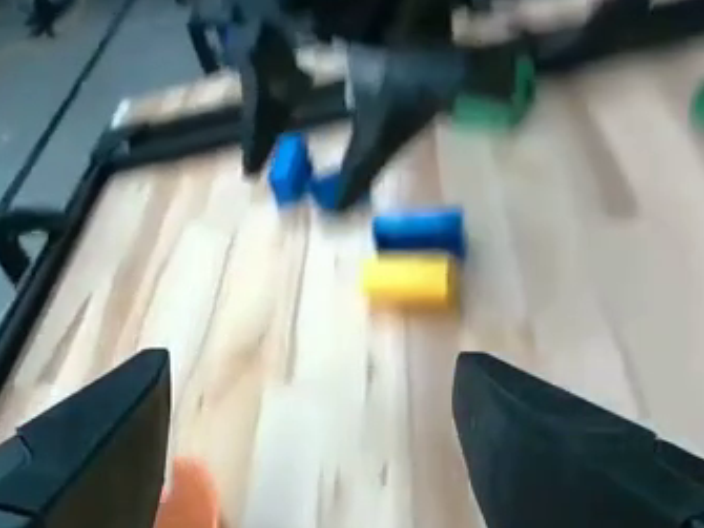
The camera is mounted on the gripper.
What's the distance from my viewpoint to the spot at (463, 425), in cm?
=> About 10.8 cm.
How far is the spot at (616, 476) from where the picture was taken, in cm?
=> The camera is 7.1 cm from the spot at (616, 476).
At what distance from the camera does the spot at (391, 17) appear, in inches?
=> 13.1 in, roughly.
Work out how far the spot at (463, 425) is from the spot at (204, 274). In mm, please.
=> Just about 485 mm.
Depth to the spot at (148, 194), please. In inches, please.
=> Around 27.4 in.
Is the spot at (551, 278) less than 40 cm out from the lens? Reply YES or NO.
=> NO
